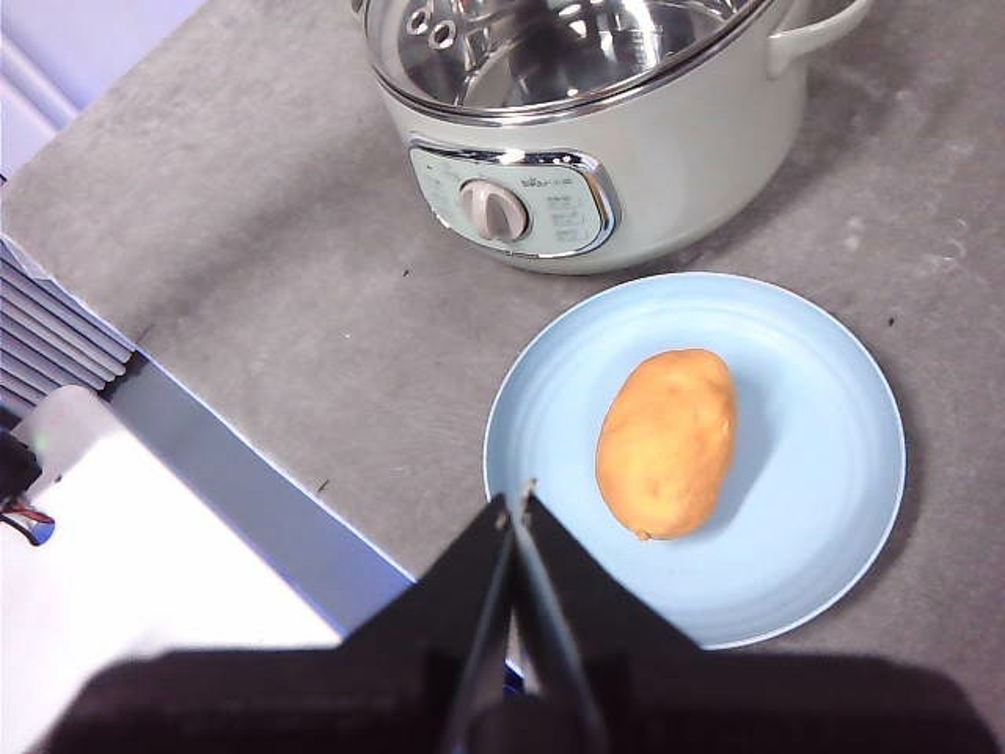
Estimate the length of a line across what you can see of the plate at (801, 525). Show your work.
True size: about 19.9 cm
Edges: (550, 326), (873, 557)
Apparent size = sqrt((873 - 550)^2 + (557 - 326)^2) = 397 px
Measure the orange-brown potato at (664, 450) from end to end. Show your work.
True size: about 8.8 cm
Edges: (655, 538), (675, 350)
Apparent size = sqrt((675 - 655)^2 + (538 - 350)^2) = 189 px
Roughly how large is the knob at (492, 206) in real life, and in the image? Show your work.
True size: about 3.9 cm
Edges: (474, 179), (514, 239)
Apparent size = sqrt((514 - 474)^2 + (239 - 179)^2) = 72 px
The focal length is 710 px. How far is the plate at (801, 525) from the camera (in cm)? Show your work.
Depth = focal length * true size / apparent size = 710 * 19.9 / 397 = 35.6 cm
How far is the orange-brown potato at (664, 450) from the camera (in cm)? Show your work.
Depth = focal length * true size / apparent size = 710 * 8.8 / 189 = 33.1 cm
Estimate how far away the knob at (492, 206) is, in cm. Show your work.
Depth = focal length * true size / apparent size = 710 * 3.9 / 72 = 38.5 cm
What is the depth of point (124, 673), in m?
0.055
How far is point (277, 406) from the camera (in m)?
0.466
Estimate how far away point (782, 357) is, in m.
0.375
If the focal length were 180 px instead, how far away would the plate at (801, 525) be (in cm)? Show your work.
Depth = focal length * true size / apparent size = 180 * 19.9 / 397 = 9.0 cm
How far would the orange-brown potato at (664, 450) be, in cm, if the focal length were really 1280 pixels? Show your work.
Depth = focal length * true size / apparent size = 1280 * 8.8 / 189 = 59.6 cm
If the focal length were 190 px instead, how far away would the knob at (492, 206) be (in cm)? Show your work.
Depth = focal length * true size / apparent size = 190 * 3.9 / 72 = 10.3 cm
